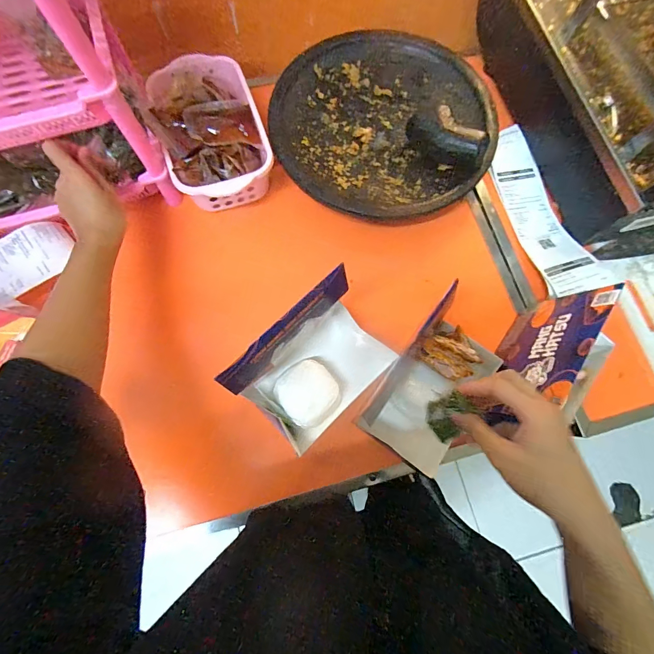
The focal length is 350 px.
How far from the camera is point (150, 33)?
57.6 centimetres

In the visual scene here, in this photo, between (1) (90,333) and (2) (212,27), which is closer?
(1) (90,333)

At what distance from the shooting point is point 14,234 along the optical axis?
18.69 inches

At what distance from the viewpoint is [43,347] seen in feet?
1.109

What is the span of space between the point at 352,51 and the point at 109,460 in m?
0.684

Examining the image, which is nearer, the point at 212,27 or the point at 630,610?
the point at 630,610

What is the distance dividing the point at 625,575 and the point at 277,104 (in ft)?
2.200

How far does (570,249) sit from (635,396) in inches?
9.09

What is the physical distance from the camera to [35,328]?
0.341 meters

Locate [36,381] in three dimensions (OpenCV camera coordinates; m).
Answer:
(-0.238, 0.044, 0.290)

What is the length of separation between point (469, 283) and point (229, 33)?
63.0 centimetres

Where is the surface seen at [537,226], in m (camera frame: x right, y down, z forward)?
(0.332, -0.159, 0.559)

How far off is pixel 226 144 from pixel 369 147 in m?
0.219

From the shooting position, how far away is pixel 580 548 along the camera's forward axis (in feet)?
0.856

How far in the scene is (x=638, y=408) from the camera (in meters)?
0.498

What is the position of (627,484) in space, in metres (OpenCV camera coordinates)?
(1.071, 0.560, 1.261)

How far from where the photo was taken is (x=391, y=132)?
1.869 ft

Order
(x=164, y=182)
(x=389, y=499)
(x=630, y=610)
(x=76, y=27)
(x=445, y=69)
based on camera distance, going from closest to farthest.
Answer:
(x=630, y=610) < (x=76, y=27) < (x=389, y=499) < (x=164, y=182) < (x=445, y=69)

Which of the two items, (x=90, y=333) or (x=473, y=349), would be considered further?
(x=473, y=349)

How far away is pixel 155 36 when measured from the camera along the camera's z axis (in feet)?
1.919

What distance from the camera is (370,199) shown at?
0.525m

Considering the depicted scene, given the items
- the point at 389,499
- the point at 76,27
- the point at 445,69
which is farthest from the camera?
the point at 445,69

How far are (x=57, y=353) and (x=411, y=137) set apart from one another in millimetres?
559
